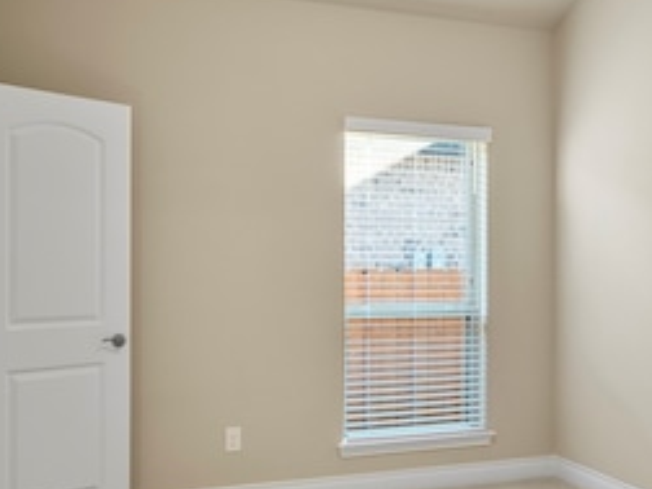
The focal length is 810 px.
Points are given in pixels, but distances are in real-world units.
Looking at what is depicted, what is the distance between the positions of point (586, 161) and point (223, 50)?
2.04 meters

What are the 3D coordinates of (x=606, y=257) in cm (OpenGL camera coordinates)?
(150, -7, -422)

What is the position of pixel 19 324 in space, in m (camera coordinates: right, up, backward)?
(-1.29, -0.34, -3.52)

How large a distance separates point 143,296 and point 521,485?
232 centimetres

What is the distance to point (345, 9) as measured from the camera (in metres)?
4.38

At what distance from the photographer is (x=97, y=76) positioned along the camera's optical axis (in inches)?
157

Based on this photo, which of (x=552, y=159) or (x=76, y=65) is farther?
(x=552, y=159)

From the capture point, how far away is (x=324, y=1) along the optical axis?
4.33 m

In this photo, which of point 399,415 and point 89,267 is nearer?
point 89,267

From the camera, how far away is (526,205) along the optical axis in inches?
184

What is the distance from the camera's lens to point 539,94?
472cm

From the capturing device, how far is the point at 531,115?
4701 mm

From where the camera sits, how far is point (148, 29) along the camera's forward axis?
4.08 meters

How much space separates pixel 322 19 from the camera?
171 inches

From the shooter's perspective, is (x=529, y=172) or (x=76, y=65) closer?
(x=76, y=65)

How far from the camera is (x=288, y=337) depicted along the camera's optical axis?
425 cm

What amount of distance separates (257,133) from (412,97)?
907mm

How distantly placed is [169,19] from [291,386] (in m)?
1.96

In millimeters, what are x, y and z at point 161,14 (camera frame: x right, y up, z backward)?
(-803, 1138, -4105)

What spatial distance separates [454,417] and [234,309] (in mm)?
1437

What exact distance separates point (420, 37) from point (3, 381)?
2753mm
